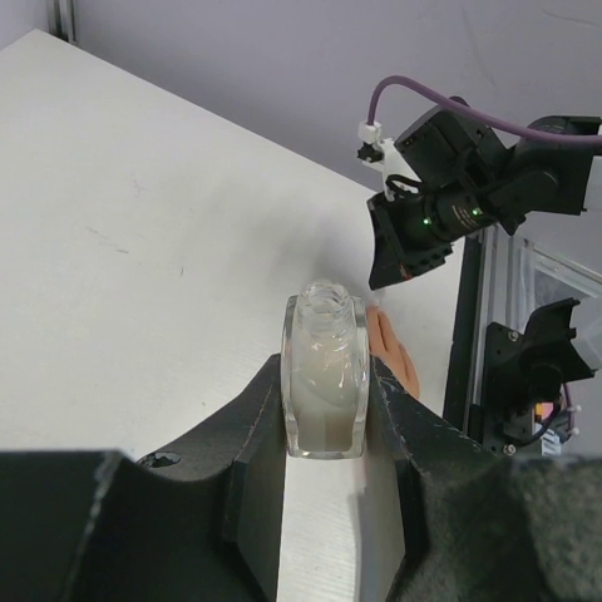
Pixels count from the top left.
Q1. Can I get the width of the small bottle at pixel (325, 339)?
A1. Edge to edge, the small bottle at pixel (325, 339) spans 2.1 centimeters.

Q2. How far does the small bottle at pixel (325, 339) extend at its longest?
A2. The physical length of the small bottle at pixel (325, 339) comes to roughly 4.5 centimeters.

